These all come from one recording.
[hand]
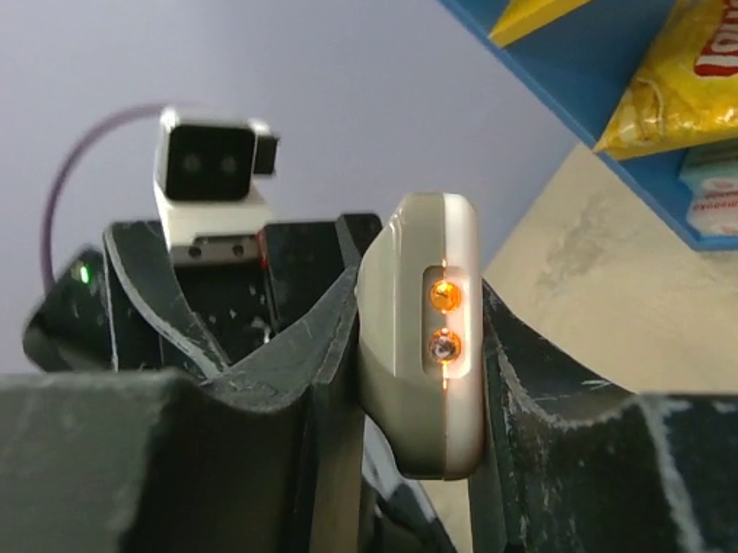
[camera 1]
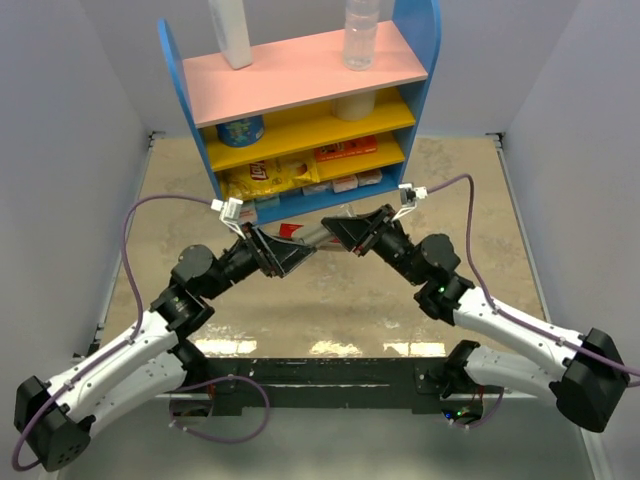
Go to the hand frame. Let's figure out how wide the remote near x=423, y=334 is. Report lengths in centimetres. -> approximately 2.0 centimetres
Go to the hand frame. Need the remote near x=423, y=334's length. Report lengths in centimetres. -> approximately 4.4 centimetres
